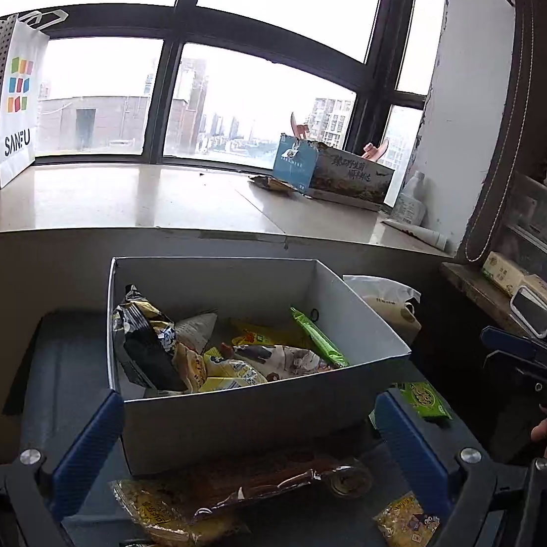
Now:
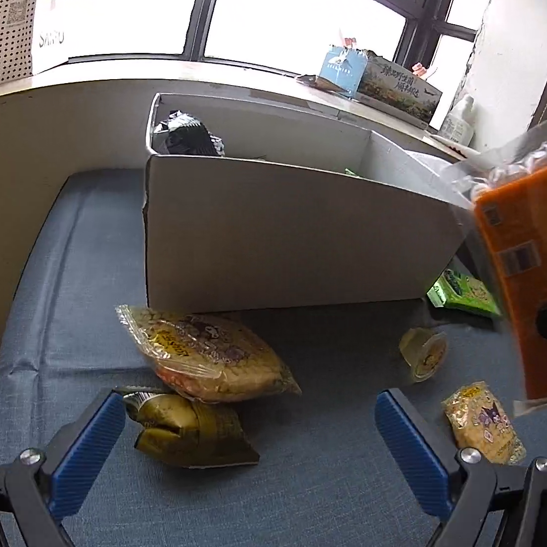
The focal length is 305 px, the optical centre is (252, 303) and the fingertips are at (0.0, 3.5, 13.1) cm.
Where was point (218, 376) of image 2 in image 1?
[187, 538]
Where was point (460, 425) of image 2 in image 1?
[389, 533]
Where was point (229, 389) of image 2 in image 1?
[195, 543]
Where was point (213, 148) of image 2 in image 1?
[165, 347]
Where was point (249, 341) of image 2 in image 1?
[209, 502]
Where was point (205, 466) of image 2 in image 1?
out of view
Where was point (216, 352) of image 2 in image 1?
[184, 517]
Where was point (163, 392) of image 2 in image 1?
[151, 543]
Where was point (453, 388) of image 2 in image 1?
[385, 503]
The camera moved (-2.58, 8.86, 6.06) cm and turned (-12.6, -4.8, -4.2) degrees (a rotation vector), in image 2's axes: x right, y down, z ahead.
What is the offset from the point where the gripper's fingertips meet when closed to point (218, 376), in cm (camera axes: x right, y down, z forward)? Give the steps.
Same point in image 1: (187, 538)
Lens distortion: too large to triangulate
Depth by eye ≈ 14.3 cm
Right of the camera = (x - centre x) × depth / focal length = (218 - 252) × 14.3 / 305 = -1.6 cm
Down from the camera = (y - centre y) × depth / focal length = (376 - 303) × 14.3 / 305 = 3.4 cm
From the fingertips = (right, down, depth) - fingertips = (-1.6, 3.4, 14.3) - (0.0, 3.5, 13.1) = (-1.6, -0.1, 1.2) cm
Is that point where the fingertips would close? maybe
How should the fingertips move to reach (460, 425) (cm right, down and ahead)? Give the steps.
Same point in image 1: (389, 533)
Lens distortion: too large to triangulate
Depth by eye ≈ 18.5 cm
Right of the camera ≈ 16.4 cm
Down from the camera ≈ 9.6 cm
From the fingertips = (right, down, depth) - fingertips = (16.4, 9.6, 18.5) - (0.0, 3.5, 13.1) = (16.4, 6.1, 5.4) cm
Is that point where the fingertips would close? no
